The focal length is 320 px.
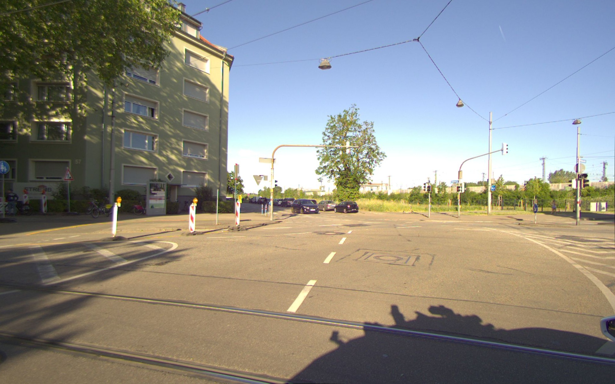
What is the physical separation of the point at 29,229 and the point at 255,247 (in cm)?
1037

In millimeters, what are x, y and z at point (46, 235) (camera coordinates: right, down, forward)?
(-9121, 1380, 10945)

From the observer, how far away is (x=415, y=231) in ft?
40.5

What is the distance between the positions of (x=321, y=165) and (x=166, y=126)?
28799mm

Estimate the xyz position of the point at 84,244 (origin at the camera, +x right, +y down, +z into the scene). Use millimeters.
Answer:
(-6453, 1367, 9035)

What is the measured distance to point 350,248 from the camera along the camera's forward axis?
8.73 meters

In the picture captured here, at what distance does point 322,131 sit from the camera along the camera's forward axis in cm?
5141

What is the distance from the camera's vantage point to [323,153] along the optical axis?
50.3 meters

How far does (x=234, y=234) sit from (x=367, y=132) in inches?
1524

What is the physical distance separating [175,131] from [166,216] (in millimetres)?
14113

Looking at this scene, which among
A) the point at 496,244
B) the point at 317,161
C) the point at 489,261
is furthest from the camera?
the point at 317,161

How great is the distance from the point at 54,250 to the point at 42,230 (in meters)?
6.00

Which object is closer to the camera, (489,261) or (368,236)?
(489,261)

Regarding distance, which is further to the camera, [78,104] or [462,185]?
[462,185]

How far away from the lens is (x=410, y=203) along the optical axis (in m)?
42.5

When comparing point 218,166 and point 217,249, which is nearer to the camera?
point 217,249

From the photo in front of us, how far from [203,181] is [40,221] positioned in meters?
18.7

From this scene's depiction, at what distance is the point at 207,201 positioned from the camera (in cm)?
2919

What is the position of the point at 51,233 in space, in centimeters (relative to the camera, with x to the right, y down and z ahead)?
(-955, 138, 1165)

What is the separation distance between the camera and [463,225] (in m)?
15.1

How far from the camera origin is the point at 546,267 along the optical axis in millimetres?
6774

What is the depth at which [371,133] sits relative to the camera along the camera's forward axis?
49.0m

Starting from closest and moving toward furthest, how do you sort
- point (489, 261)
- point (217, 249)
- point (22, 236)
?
point (489, 261)
point (217, 249)
point (22, 236)
